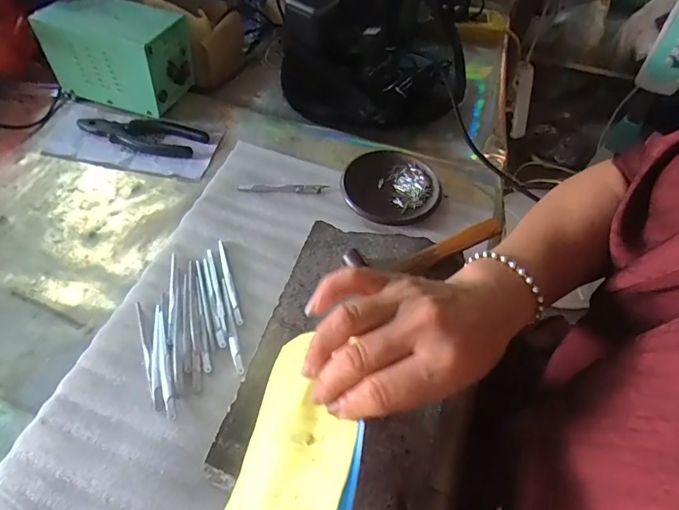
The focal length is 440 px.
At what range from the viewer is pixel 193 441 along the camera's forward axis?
0.36 meters

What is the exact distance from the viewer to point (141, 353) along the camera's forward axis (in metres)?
0.40

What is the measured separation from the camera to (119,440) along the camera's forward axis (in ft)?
1.17

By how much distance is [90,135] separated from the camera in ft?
1.84

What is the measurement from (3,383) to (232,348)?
19.9 centimetres

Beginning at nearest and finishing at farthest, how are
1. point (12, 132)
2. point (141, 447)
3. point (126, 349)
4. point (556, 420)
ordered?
point (556, 420), point (141, 447), point (126, 349), point (12, 132)

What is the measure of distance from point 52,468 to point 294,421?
0.721 ft

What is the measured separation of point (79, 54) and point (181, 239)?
292mm

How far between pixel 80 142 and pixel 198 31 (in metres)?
0.21

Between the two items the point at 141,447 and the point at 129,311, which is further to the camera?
the point at 129,311

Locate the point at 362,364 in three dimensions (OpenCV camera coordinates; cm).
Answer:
(1.2, 5.8, 23.1)

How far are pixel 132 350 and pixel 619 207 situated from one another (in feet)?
1.37

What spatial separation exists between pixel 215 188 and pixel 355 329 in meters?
0.34

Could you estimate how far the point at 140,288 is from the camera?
437 mm

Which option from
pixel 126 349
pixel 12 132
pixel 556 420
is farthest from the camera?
pixel 12 132

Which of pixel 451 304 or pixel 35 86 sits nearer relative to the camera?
pixel 451 304

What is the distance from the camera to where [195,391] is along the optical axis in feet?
1.25

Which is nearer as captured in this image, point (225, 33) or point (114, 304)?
point (114, 304)

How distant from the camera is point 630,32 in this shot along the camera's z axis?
1408 millimetres

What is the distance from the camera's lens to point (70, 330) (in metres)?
0.42

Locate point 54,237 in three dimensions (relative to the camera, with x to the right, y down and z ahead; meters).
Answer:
(-0.308, -0.019, 0.475)

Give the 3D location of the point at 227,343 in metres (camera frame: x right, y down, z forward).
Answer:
(-0.104, 0.082, 0.407)

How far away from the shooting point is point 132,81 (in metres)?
0.55
